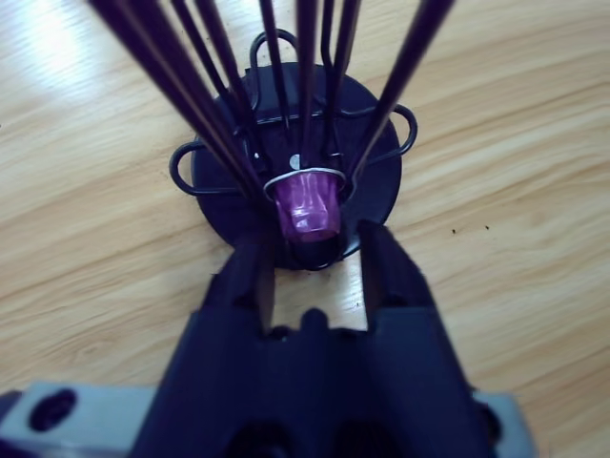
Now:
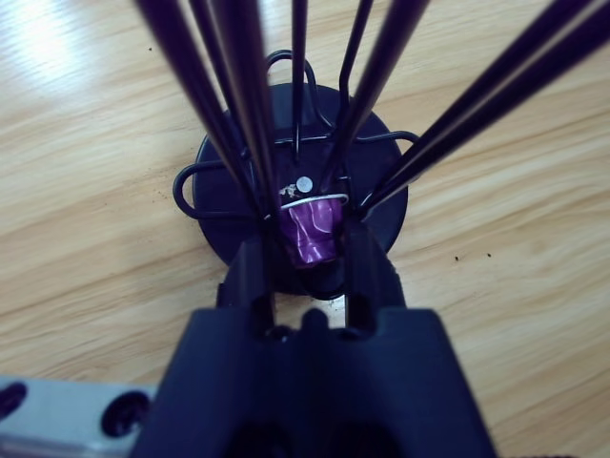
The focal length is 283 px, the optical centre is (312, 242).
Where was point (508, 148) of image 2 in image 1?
[505, 120]
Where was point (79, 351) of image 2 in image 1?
[88, 325]
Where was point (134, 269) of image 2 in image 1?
[139, 246]
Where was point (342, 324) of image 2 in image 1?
[339, 297]
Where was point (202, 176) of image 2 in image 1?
[200, 153]
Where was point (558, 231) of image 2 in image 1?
[558, 202]
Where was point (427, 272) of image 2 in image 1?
[423, 245]
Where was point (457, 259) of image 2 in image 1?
[454, 232]
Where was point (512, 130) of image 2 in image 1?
[508, 102]
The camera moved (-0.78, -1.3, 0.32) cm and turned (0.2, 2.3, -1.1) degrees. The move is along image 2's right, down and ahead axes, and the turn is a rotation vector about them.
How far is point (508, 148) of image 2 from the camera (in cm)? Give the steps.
In image 1: (505, 120)
Lens distortion: small
With the camera's turn undone = (505, 120) rotated by (-0.2, -2.3, 1.1) degrees = (491, 128)
Disparity in y = 128 - 148 = -20 px
Pixels from centre = 128 - 242 = -114 px
Depth = (focal length * move down - pixels from centre * move ahead) / disparity = (283 * (-1.3) - (-114) * 0.32) / (-20) = (-367.9 - (-36.48)) / (-20) = -331.42 / (-20) = 16.6 cm
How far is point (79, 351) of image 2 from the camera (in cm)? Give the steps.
In image 1: (88, 325)
Lens distortion: small
With the camera's turn undone = (88, 325) rotated by (-0.2, -2.3, 1.1) degrees = (67, 324)
Disparity in y = 324 - 351 = -27 px
Pixels from centre = 324 - 242 = 82 px
Depth = (focal length * move down - pixels from centre * move ahead) / disparity = (283 * (-1.3) - 82 * 0.32) / (-27) = (-367.9 - 26.24) / (-27) = -394.14 / (-27) = 14.6 cm
